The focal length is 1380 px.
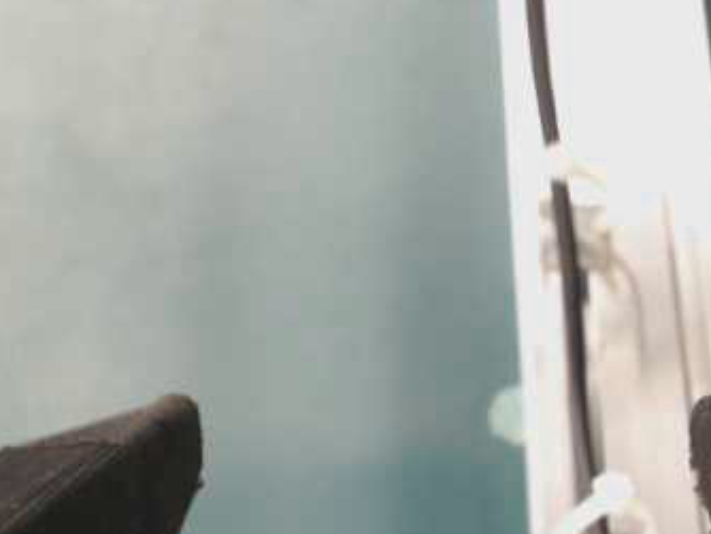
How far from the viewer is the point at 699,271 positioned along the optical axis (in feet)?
1.240

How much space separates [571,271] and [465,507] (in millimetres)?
72

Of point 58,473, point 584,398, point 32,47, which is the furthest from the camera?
point 32,47

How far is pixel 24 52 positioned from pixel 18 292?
9.0 cm

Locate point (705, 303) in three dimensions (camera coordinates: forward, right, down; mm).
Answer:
(371, 95, 10)

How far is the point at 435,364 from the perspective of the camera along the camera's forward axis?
0.391 metres

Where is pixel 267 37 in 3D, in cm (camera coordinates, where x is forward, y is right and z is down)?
(45.7, -2.8, -7.4)

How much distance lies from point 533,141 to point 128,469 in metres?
0.303

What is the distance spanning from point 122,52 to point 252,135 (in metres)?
0.054

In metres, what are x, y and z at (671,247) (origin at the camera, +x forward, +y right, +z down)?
(0.385, 0.089, -0.006)

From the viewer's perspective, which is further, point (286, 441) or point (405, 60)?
point (405, 60)

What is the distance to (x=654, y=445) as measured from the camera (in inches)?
13.72

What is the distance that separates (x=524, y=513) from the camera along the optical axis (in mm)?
364

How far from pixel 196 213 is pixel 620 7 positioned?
5.81 inches

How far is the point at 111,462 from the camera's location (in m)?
0.123

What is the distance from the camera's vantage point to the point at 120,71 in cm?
45.4

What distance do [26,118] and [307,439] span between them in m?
0.144

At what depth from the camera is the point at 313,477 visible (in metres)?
0.376

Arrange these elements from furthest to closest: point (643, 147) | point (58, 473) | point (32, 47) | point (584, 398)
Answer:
point (32, 47) > point (643, 147) > point (584, 398) > point (58, 473)

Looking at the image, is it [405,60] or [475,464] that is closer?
[475,464]

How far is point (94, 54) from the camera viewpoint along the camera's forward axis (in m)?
0.458

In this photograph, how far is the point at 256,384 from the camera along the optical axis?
0.392 m

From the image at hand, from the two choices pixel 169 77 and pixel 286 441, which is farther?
pixel 169 77
